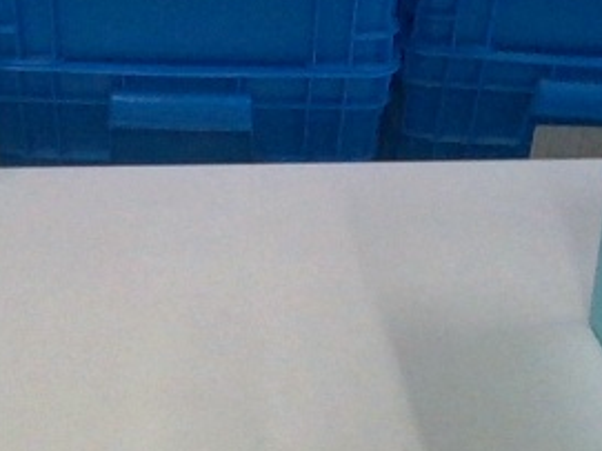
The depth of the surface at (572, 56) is 69.5 centimeters.
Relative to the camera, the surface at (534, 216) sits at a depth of 59.5 centimeters.
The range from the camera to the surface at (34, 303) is 49.5 centimeters.
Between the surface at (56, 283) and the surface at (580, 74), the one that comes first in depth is the surface at (56, 283).
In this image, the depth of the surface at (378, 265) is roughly 54.0 centimeters.
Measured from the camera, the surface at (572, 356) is 48.1 centimeters away.
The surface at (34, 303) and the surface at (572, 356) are 28.8 centimeters apart.
